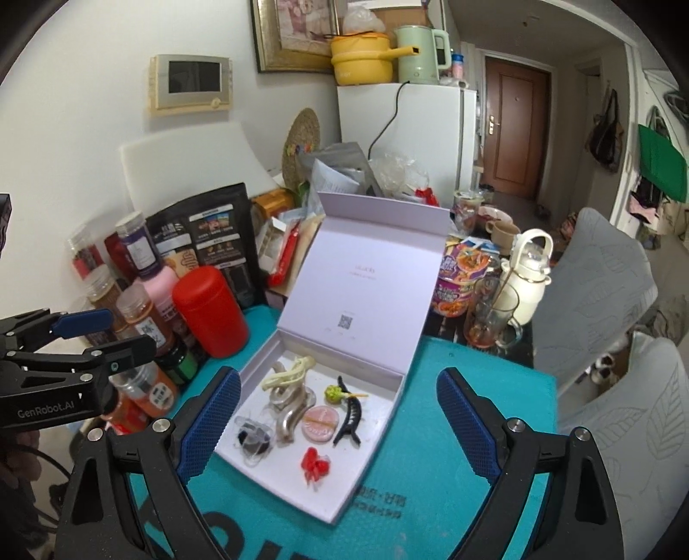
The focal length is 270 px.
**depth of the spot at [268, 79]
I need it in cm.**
approximately 58.8 cm

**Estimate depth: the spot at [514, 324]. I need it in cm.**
approximately 36.4 cm

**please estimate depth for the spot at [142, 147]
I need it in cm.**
approximately 36.8 cm

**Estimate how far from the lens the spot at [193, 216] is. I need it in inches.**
approximately 16.2 in

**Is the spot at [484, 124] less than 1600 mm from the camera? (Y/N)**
N

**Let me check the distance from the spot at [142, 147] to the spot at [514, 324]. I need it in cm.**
approximately 77.5 cm

